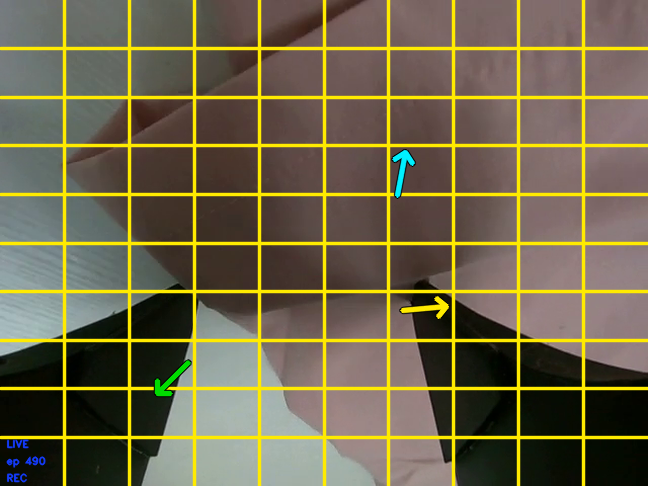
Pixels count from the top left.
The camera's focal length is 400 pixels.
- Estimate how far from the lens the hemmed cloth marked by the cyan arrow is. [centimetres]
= 10.5
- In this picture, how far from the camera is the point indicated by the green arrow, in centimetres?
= 11.6
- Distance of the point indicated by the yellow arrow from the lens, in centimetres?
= 11.6
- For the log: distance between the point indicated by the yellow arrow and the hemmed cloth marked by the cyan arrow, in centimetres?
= 4.6
